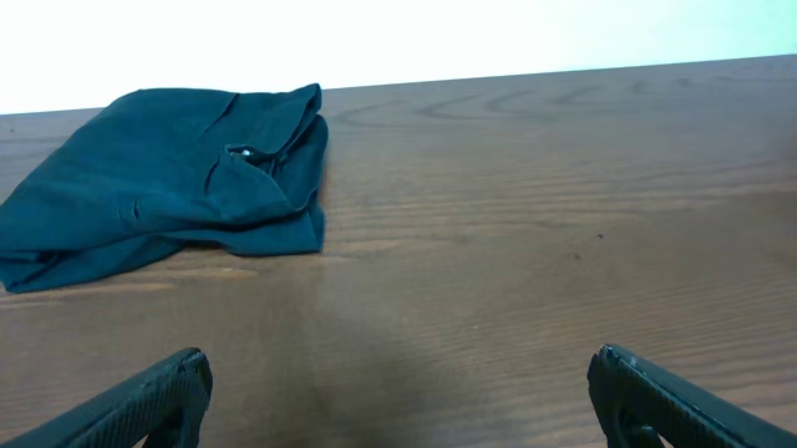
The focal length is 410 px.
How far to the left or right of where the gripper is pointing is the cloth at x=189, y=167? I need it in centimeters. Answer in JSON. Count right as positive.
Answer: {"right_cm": -18.0}
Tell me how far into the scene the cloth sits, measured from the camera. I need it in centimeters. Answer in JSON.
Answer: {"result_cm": 34.2}
